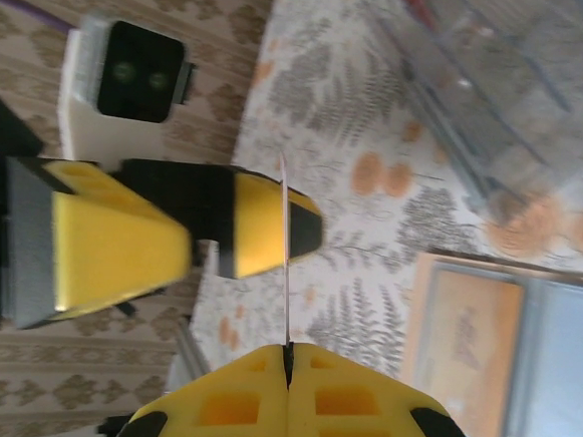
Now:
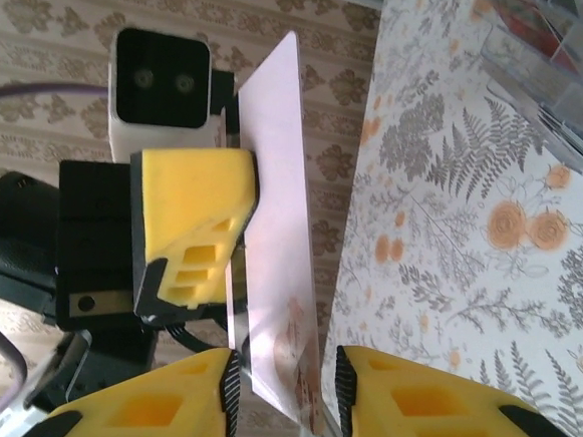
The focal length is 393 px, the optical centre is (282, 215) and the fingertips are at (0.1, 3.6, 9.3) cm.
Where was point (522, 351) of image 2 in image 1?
[363, 286]
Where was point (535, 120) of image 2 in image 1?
[402, 77]
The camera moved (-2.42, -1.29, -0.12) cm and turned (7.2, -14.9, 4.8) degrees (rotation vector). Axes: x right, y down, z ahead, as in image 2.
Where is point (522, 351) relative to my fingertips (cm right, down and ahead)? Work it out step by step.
In image 1: (363, 286)
Lens distortion: small, but there's too little parallax to triangulate reliably
Estimated depth ~ 28.6 cm
Right of the camera ~ 17.7 cm
Down from the camera ~ 10.1 cm
Offset = (right, down, depth) - fingertips = (17.7, 10.1, 28.6) - (0.1, 3.6, 9.3) = (17.6, 6.5, 19.3) cm
If I closed now, would that point be between the fingertips? no
